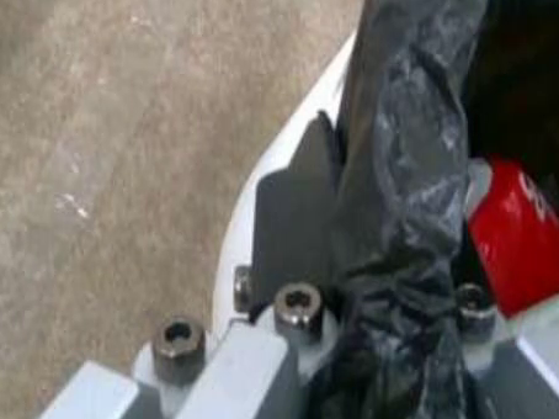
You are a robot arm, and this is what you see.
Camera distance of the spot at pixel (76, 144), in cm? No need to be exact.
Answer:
49
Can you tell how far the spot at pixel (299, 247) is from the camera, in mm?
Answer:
107
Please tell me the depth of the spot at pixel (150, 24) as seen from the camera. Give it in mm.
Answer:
554
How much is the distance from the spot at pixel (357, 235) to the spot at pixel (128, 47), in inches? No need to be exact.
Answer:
19
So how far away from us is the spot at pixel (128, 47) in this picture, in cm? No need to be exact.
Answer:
54
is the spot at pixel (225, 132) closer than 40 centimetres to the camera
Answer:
no
